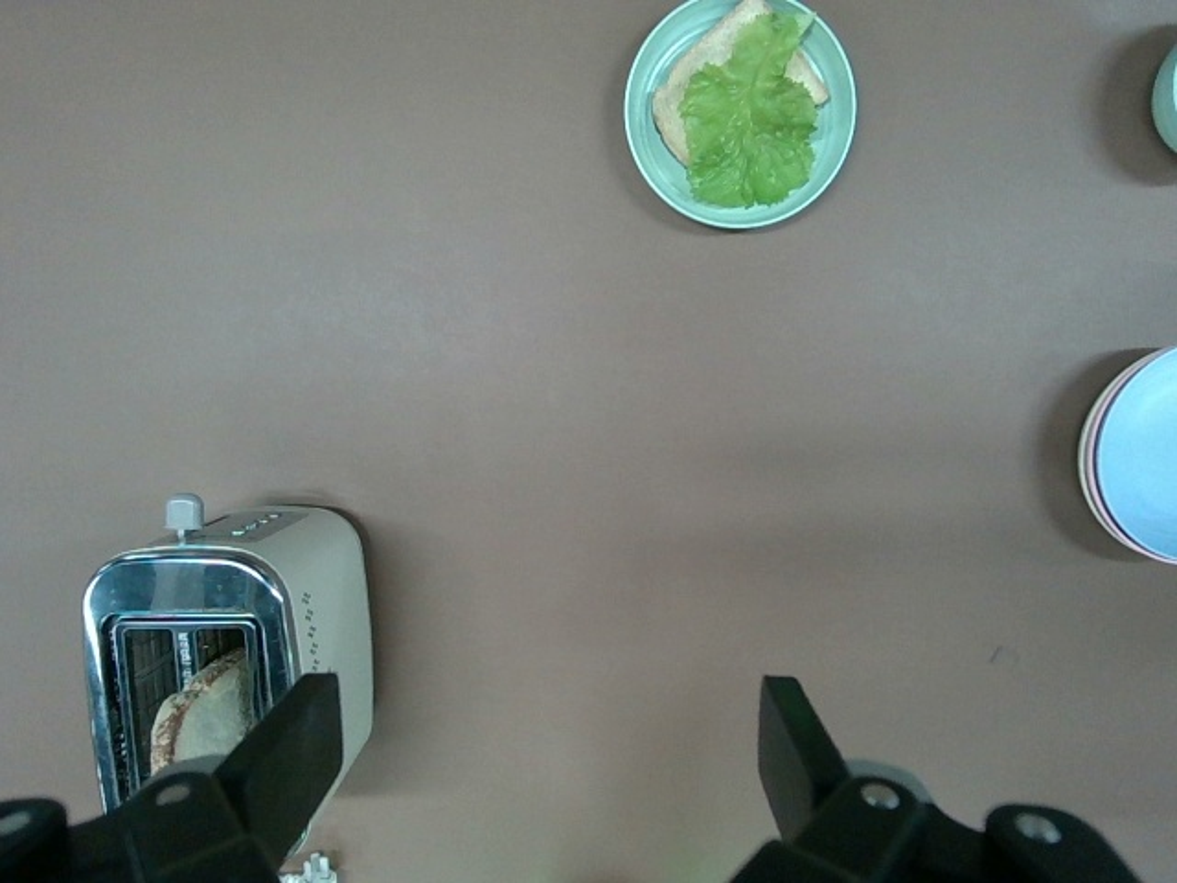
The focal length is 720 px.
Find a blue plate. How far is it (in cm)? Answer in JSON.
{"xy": [1137, 427], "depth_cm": 64.0}
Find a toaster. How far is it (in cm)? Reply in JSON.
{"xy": [260, 589], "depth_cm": 50.6}
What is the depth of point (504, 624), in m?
0.689
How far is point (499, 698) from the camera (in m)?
0.698
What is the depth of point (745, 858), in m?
0.717
